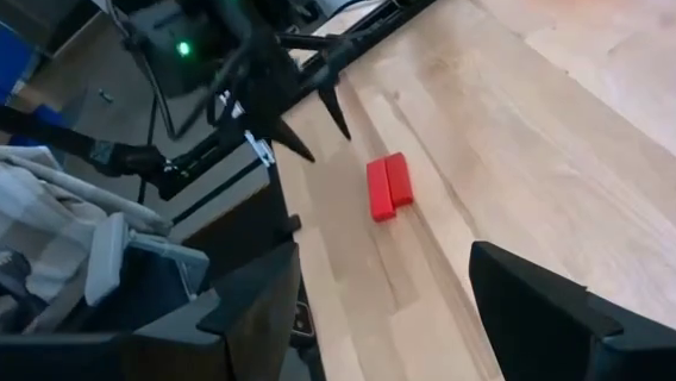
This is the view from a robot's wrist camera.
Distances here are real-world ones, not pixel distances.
Question: What's the spatial distance between point (470,17) and point (98,291)? Tell me briefly.
Answer: Around 98.7 cm.

Question: What's the spatial distance between point (440,337) and point (531,331)? Tell me briefly.
Answer: Around 34.1 cm.

Question: What's the spatial distance between point (49,222) and point (126,77)? Tell me briefly.
Answer: Around 396.3 cm.

Question: I'm trying to tell which is farther from the camera, point (98,291) or point (440,337). Tell me briefly.
Answer: It's point (98,291).

